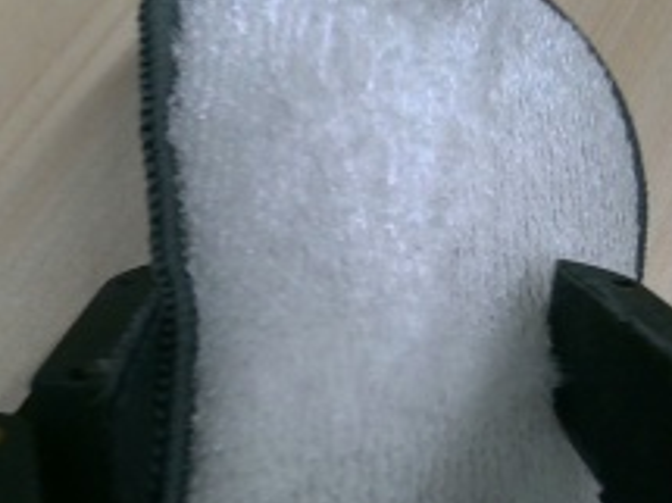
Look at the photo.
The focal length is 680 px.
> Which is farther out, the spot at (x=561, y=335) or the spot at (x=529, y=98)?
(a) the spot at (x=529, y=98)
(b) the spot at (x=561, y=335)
(a)
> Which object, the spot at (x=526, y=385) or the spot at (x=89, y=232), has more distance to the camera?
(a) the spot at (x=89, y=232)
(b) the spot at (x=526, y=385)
(a)
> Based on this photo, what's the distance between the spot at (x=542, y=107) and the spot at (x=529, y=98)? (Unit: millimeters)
3 mm
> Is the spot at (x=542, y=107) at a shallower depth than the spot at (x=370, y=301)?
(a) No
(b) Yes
(a)
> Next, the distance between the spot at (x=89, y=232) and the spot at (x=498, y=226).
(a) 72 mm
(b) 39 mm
(a)
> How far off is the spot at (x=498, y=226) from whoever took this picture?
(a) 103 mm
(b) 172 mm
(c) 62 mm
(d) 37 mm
(a)
